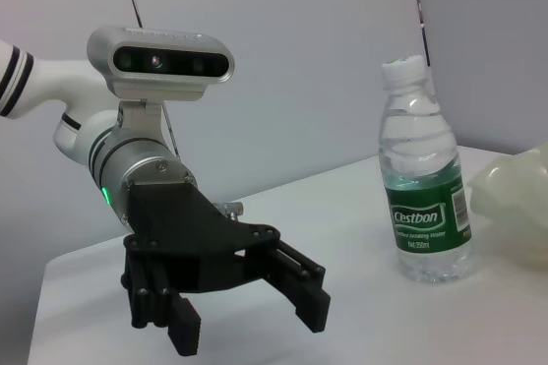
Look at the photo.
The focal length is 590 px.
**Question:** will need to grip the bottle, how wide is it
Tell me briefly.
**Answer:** 2.3 inches, roughly.

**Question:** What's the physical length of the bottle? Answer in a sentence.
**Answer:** It's 6.9 inches long.

